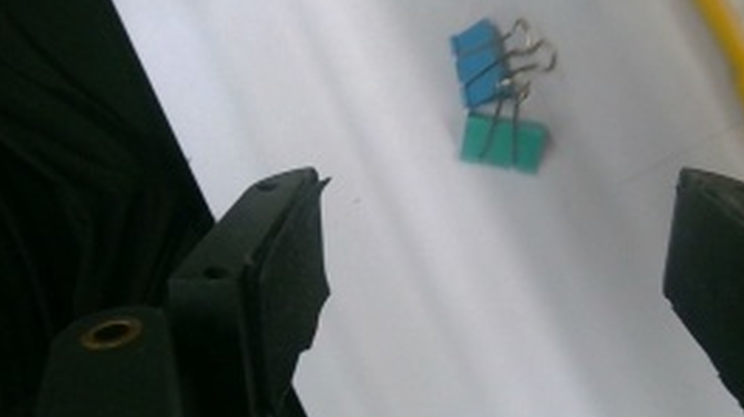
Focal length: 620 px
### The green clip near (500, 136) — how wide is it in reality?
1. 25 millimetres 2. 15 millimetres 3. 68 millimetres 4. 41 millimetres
1.

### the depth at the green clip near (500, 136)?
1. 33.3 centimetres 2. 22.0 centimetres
1.

